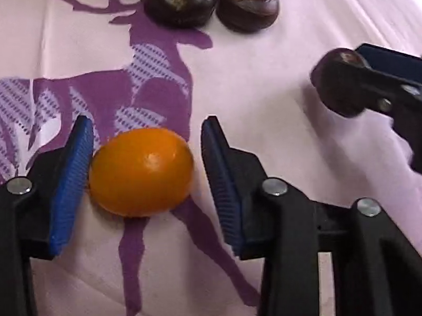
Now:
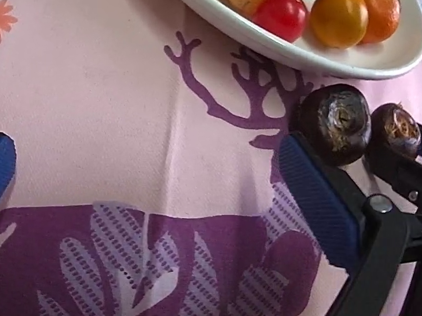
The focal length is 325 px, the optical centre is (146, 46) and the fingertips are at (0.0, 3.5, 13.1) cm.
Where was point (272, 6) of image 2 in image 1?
out of view
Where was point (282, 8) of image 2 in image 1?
out of view
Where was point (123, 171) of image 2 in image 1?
[12, 57]
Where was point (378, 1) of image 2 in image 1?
out of view
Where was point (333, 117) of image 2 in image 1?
out of view
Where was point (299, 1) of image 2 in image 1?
out of view
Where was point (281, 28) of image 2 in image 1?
out of view
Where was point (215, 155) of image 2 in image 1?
[81, 35]
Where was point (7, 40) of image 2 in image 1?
out of view
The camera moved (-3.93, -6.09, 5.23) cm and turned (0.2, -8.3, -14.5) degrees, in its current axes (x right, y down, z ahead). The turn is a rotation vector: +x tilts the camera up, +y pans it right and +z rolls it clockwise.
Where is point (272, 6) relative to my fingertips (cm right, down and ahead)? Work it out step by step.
Same point in image 1: out of view, so can't triangulate
Estimated depth: about 15.4 cm
Right of the camera: about 6.4 cm
Down from the camera: about -2.0 cm
Offset = (right, down, depth) - fingertips = (6.4, -2.0, 15.4) - (0.0, 3.5, 13.1) = (6.4, -5.5, 2.3) cm
Would the fingertips close on that exact spot? no
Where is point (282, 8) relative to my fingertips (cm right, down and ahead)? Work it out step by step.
Same point in image 1: out of view, so can't triangulate
Estimated depth: about 15.2 cm
Right of the camera: about 6.8 cm
Down from the camera: about -1.9 cm
Offset = (right, down, depth) - fingertips = (6.8, -1.9, 15.2) - (0.0, 3.5, 13.1) = (6.8, -5.4, 2.1) cm
Would the fingertips close on that exact spot? no
